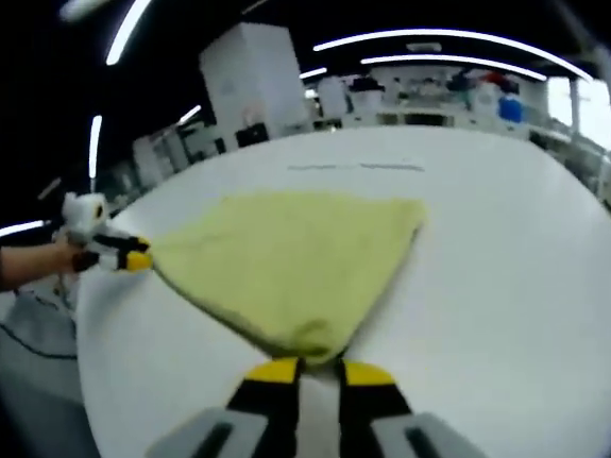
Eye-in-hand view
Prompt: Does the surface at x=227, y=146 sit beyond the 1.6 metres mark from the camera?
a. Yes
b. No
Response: a. Yes

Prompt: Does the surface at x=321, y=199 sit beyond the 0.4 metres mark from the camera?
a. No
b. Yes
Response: a. No

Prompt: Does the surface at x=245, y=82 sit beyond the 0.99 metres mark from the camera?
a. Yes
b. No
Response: a. Yes

